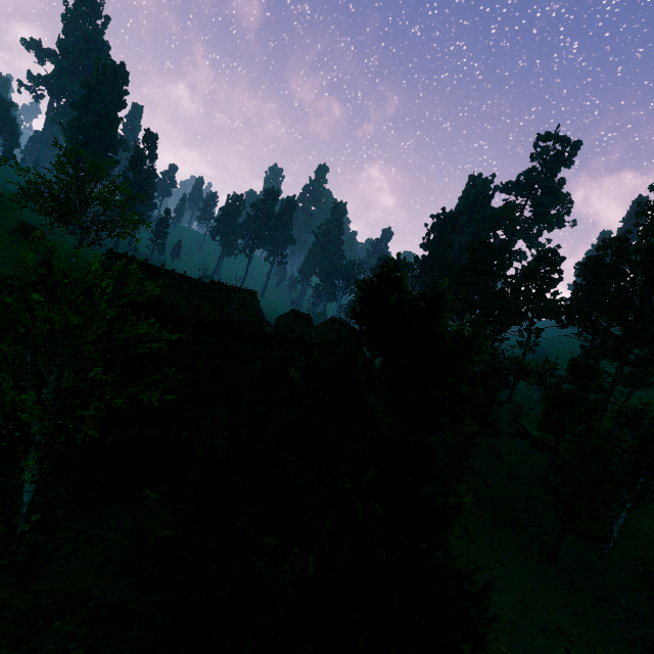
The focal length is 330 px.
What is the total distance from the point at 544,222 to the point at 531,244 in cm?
645

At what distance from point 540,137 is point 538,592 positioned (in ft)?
289

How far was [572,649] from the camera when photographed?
1502 cm

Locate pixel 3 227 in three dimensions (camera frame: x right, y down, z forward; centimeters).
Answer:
(-5029, -1549, 5084)

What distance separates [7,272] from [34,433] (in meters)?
41.7

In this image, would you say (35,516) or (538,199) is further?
(538,199)

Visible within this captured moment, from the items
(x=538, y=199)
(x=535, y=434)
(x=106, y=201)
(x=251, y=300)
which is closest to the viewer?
(x=106, y=201)

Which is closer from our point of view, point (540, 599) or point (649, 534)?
point (540, 599)

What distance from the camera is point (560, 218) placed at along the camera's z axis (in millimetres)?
70438

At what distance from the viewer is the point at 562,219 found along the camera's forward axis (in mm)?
70062

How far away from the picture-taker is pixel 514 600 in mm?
16875

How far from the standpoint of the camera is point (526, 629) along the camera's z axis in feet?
49.9

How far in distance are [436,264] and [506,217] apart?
647 inches

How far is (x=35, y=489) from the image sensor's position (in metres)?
11.1

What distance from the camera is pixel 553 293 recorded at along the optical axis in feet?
197

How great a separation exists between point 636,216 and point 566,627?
62.9 metres

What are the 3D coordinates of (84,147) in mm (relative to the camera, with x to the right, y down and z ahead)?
(-55710, -41167, 75062)

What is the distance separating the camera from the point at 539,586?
61.3ft

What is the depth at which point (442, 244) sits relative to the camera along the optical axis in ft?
242

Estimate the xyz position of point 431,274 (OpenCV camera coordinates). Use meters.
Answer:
(23.62, -11.87, 73.75)

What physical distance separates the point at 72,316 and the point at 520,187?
91.4m

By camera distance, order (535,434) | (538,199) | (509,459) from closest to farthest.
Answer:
1. (509,459)
2. (535,434)
3. (538,199)

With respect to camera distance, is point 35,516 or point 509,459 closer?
point 35,516
